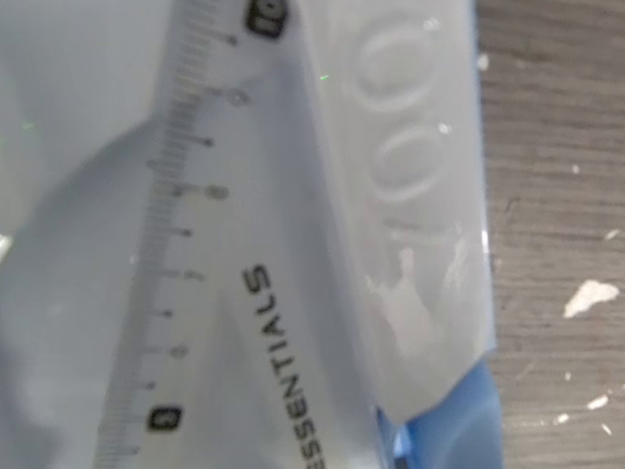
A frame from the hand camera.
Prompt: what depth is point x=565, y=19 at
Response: 7.3 centimeters from the camera.

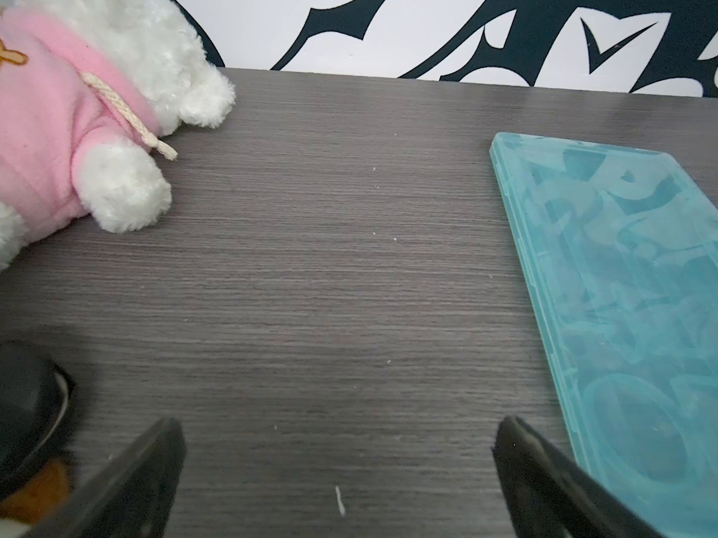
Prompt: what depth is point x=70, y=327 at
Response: 16.0 centimeters from the camera.

